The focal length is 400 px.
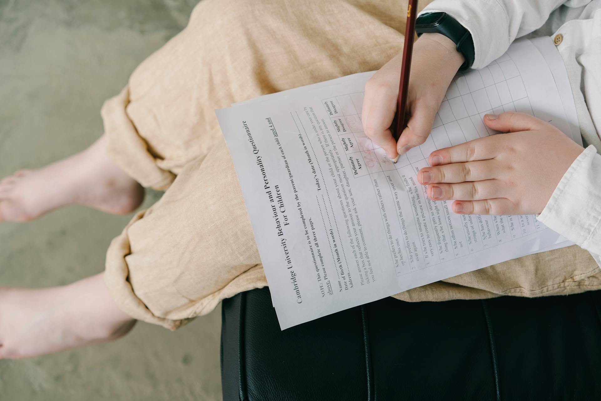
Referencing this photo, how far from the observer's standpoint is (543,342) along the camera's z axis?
0.51 meters

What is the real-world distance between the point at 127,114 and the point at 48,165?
32cm

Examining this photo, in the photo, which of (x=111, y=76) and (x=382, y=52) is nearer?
(x=382, y=52)

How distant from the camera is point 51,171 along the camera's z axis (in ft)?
2.67

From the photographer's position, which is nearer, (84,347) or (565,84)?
(565,84)

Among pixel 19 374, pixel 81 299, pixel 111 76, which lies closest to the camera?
pixel 81 299

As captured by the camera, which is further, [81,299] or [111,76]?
[111,76]

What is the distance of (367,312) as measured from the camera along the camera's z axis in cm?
51

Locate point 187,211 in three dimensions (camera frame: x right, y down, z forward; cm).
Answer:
(-14, 1, 50)

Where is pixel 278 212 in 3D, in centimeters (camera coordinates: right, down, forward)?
(-2, 1, 44)

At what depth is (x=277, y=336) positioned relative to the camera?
485mm

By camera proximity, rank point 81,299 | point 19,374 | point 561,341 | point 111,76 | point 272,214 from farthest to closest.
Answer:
point 111,76
point 19,374
point 81,299
point 561,341
point 272,214

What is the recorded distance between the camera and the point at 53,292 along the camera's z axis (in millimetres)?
691

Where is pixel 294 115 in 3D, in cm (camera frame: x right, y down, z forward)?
(-1, -10, 49)

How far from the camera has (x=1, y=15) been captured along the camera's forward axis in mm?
1156

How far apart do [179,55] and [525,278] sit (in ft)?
1.90

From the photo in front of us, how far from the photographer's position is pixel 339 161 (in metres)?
0.47

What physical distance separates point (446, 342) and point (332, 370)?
0.15 metres

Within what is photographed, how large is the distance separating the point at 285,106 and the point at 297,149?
7cm

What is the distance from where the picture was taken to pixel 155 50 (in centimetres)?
113

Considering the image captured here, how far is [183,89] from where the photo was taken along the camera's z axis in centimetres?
61

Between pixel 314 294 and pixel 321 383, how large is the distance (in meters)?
0.11

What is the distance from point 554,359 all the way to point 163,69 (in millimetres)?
681
